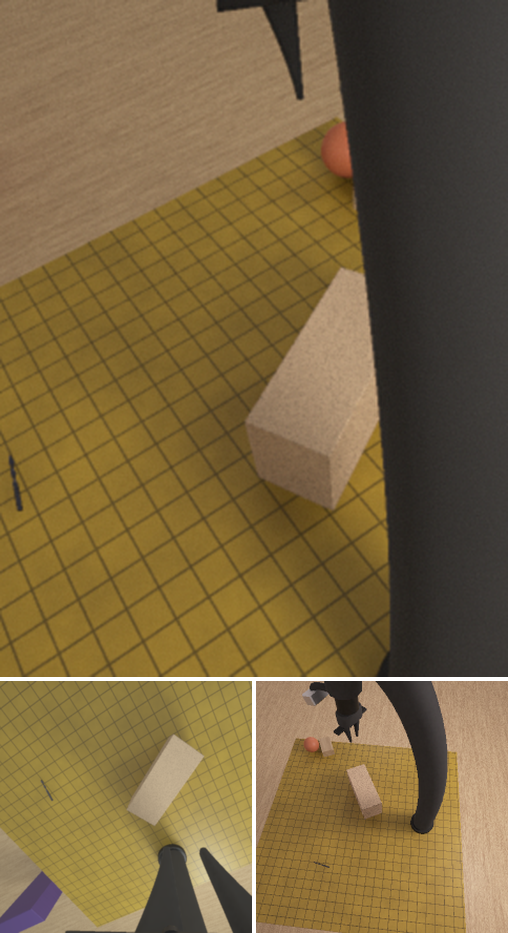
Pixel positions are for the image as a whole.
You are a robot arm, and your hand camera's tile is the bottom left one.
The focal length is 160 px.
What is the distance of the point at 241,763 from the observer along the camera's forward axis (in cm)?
37.9

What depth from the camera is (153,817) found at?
364 mm

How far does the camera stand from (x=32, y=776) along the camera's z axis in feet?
1.595

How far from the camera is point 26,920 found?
48.87 inches

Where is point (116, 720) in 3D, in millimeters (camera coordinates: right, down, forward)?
(-17, -207, 401)

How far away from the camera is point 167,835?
1.583ft

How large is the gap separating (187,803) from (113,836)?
244 millimetres

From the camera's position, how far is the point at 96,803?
48.3cm

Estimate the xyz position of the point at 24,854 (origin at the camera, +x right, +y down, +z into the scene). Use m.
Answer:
(-0.958, 0.460, 1.795)

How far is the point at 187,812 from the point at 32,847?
49.0cm

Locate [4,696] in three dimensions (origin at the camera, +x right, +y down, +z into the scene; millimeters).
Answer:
(-269, -253, 429)

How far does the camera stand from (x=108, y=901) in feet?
1.988

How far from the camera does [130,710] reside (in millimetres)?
388

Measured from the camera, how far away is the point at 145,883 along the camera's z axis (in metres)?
0.557
